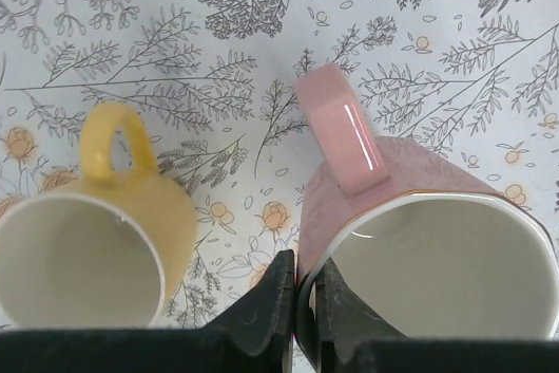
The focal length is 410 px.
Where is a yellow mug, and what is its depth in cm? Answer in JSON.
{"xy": [92, 253], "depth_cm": 24.4}
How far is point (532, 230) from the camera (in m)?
0.127
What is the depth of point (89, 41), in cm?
25.0
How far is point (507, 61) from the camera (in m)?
0.258
